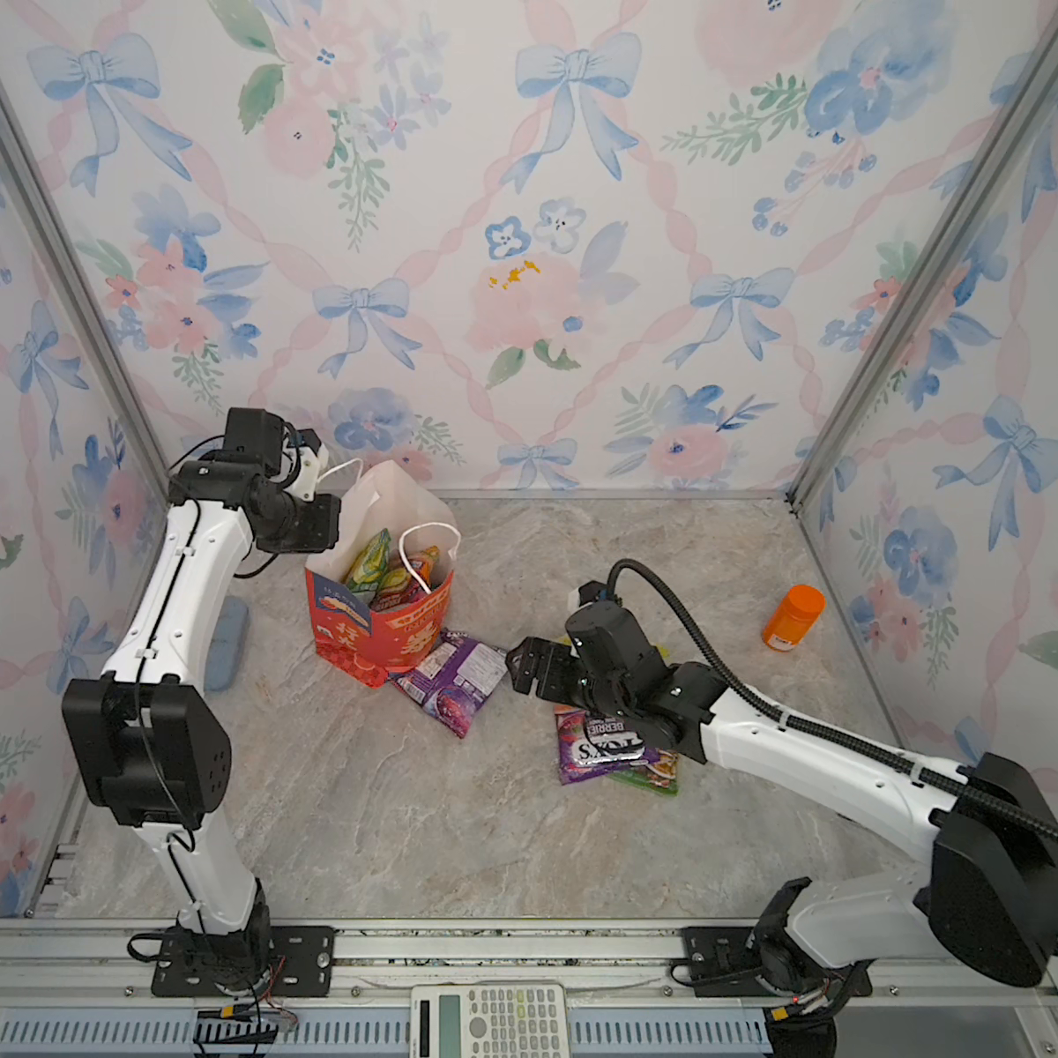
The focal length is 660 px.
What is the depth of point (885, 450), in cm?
104.2
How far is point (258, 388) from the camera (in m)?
1.092
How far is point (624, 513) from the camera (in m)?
1.214
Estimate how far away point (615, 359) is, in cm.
105.9
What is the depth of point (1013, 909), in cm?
41.8
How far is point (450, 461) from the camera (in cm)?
121.9
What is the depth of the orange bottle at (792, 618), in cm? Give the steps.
True size ≈ 11.6 cm
Edge pixels: (764, 646), (821, 589)
Apparent size = √((821 - 764)² + (646 - 589)²) = 81 px
Distance = focal length × true size / apparent size = 660 × 11.6 / 81 = 94.5 cm
